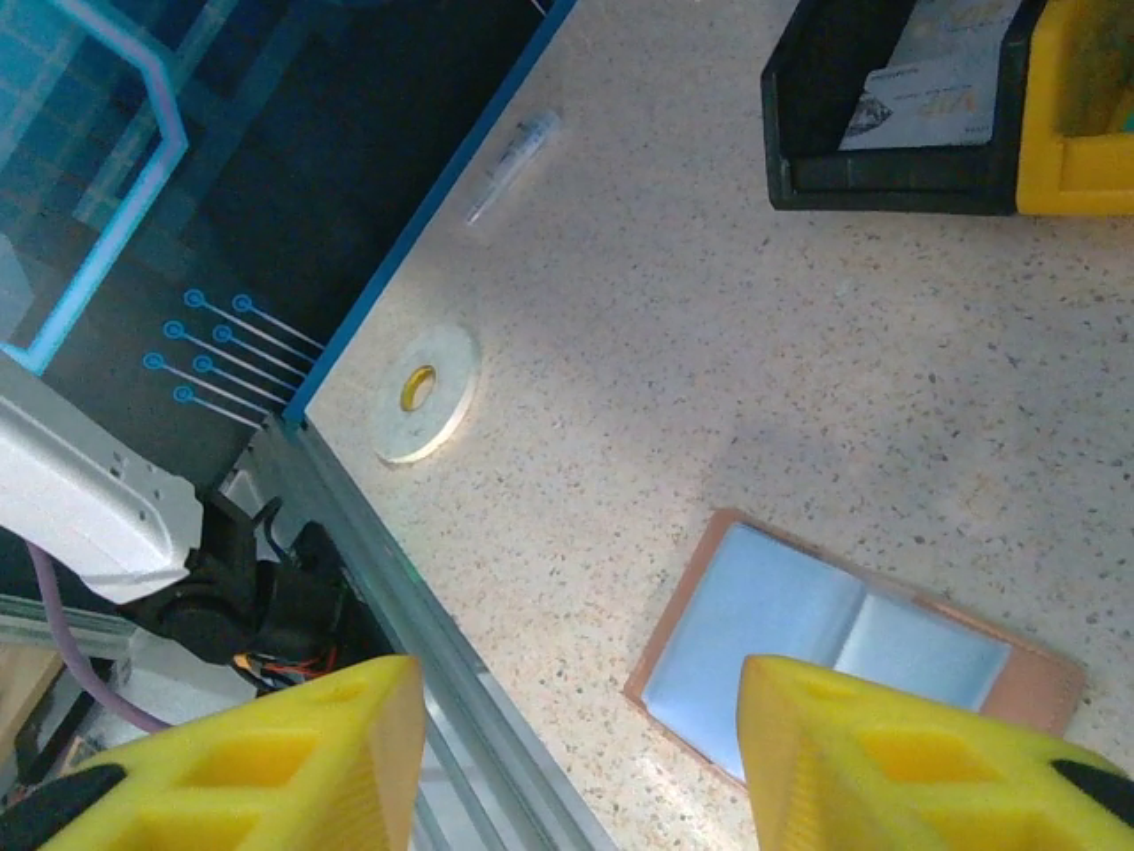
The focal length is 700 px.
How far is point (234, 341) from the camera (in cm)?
70.6
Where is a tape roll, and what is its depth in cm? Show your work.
Pixel: (427, 389)
Edges: (382, 459), (467, 332)
Span in pixels = sqrt((467 - 382)^2 + (459 - 332)^2) = 153 px
Physical span ≈ 12.1 cm
Distance from the camera = focal length * physical span / span in pixels = 700 * 12.1 / 153 = 55.4 cm
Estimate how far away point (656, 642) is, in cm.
33.9
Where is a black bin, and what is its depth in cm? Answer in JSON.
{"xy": [837, 39], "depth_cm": 36.0}
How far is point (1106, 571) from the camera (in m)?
0.24
